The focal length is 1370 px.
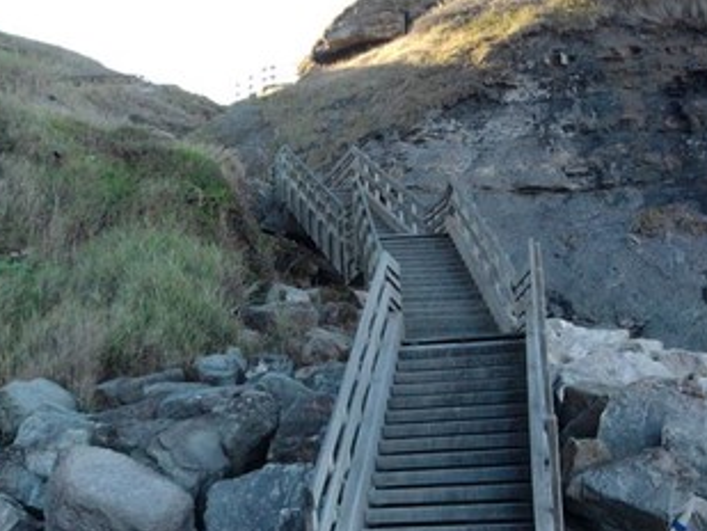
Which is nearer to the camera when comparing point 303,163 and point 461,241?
point 461,241

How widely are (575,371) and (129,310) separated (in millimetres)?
6480

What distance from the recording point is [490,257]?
58.8 ft

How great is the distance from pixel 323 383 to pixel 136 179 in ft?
36.0

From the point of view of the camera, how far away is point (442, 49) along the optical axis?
34373mm

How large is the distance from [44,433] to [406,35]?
26726 millimetres

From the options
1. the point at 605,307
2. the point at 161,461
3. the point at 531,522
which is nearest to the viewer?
the point at 531,522

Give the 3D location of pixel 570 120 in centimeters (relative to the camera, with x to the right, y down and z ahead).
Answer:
(476, -319, 3056)

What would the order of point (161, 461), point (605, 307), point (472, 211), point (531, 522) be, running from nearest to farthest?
point (531, 522), point (161, 461), point (472, 211), point (605, 307)

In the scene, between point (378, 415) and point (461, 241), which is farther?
point (461, 241)

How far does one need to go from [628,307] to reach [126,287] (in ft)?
33.8

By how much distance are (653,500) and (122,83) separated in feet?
134

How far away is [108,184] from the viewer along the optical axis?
25.8m

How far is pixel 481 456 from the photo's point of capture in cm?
1234

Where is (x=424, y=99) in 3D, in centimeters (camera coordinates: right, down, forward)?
(162, -382, 3176)

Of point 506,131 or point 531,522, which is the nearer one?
point 531,522

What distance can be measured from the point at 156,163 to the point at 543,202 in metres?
8.13

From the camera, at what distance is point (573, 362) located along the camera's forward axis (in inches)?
694

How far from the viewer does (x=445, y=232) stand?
22.4 metres

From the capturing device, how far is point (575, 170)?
29597 millimetres

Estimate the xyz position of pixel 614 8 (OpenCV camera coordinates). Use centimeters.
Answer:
(606, -600, 3253)

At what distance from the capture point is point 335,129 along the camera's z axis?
33.2 m

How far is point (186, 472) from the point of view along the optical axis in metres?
13.9
